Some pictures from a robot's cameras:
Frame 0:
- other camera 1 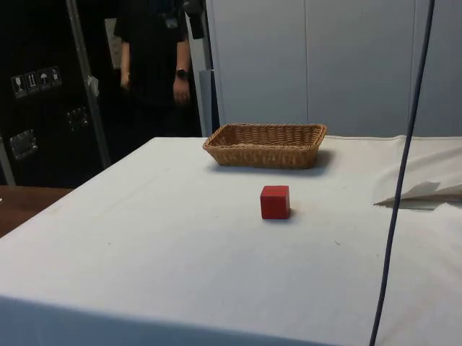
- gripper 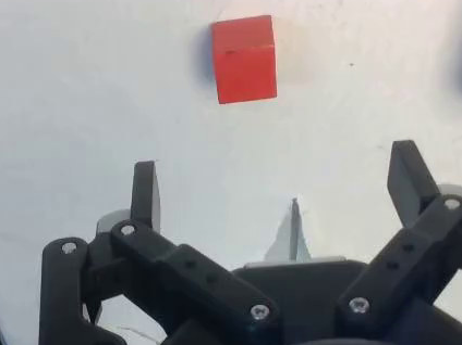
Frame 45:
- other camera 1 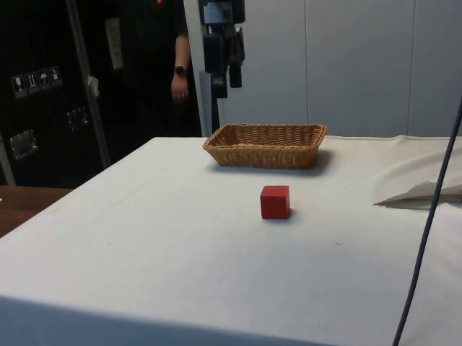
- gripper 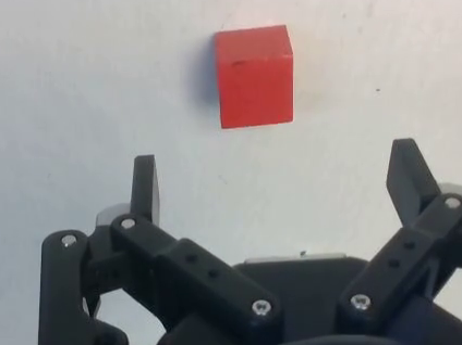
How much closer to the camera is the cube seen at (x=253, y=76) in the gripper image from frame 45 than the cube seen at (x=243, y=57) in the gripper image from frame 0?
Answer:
93 mm.
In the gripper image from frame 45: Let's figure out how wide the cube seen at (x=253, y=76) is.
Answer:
48 mm.
